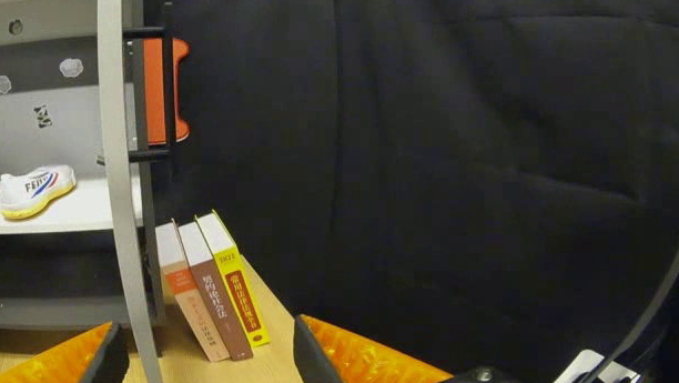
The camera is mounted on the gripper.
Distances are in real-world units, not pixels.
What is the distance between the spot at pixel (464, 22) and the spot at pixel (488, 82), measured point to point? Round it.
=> 6in.
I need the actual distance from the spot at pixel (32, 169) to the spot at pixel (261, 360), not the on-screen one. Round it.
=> 27in.
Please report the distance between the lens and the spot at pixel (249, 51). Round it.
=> 30in.
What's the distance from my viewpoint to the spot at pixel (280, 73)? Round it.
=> 33in.
